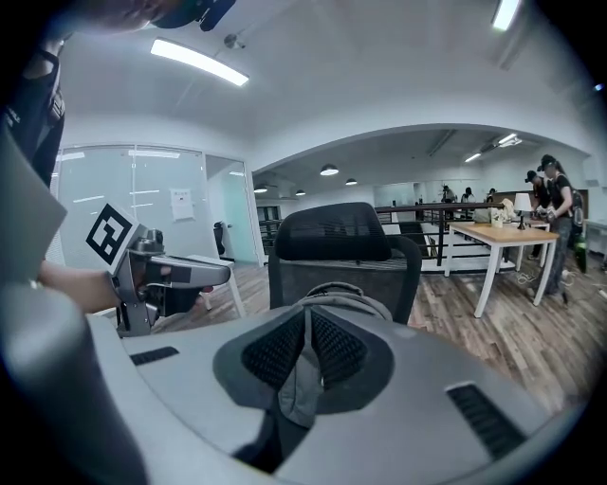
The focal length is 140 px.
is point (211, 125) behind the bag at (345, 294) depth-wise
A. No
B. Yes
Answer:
B. Yes
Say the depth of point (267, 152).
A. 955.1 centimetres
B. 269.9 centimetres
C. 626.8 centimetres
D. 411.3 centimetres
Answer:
B. 269.9 centimetres
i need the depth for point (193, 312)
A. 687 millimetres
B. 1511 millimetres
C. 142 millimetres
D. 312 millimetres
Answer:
B. 1511 millimetres
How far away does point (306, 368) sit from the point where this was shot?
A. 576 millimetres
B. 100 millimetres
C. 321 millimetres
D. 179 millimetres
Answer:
C. 321 millimetres
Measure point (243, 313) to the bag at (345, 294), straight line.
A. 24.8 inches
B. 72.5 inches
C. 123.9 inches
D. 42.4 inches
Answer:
D. 42.4 inches
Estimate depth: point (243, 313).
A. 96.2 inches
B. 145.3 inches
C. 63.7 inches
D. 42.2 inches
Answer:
D. 42.2 inches
